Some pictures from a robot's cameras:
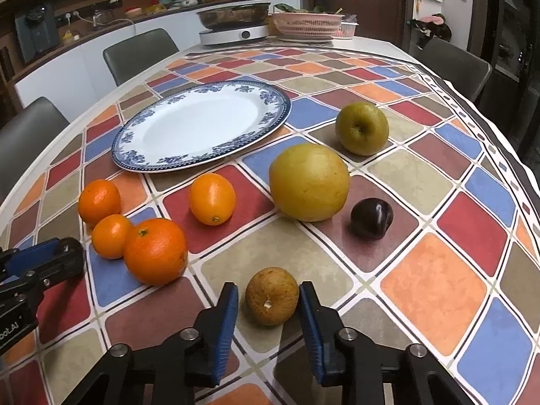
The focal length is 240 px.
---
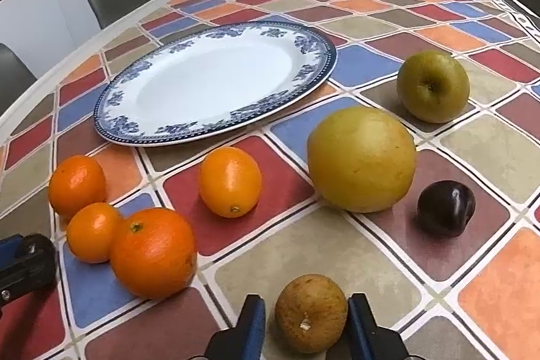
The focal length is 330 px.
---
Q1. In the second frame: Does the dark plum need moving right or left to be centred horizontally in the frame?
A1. left

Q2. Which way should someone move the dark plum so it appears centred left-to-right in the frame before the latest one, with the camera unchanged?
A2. left

